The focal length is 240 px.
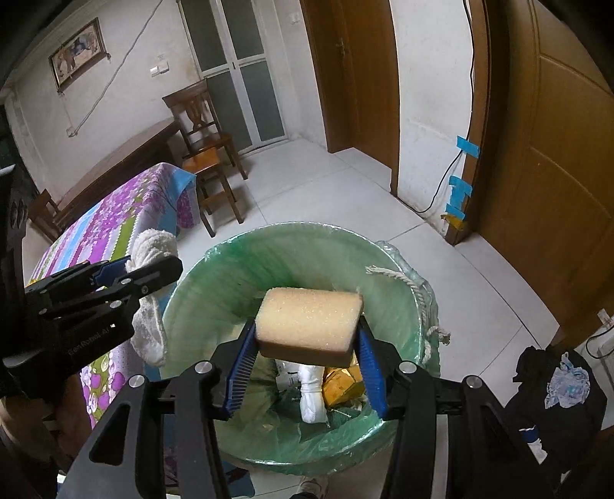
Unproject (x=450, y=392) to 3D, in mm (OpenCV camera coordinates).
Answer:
(51, 46, 62)

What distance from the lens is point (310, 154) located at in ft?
6.498

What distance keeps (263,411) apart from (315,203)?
54.50 inches

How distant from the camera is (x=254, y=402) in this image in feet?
0.654

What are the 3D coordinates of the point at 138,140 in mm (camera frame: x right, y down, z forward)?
(-1106, -797, 1104)

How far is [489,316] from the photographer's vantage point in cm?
79.5

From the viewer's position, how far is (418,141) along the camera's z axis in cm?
97.0

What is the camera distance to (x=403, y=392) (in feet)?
0.213

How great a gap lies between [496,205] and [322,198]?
3.482 feet

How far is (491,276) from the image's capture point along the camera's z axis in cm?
90.4

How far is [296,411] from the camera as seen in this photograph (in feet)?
0.669

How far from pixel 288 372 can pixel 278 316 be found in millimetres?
154

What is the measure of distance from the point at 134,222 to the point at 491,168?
50.18 inches

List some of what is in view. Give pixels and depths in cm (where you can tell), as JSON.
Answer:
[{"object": "yellow sponge", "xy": [311, 322], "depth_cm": 10.5}, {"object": "white roll", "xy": [313, 395], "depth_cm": 20.9}, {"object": "wooden chair", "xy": [207, 146]}, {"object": "dark bag", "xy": [534, 387]}, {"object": "towel", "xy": [154, 245], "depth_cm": 14.1}]

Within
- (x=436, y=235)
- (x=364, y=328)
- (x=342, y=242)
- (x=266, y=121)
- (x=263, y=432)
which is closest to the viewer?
(x=364, y=328)

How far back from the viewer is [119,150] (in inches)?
45.37

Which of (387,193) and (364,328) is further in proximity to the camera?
(387,193)

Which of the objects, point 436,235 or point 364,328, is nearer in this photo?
point 364,328
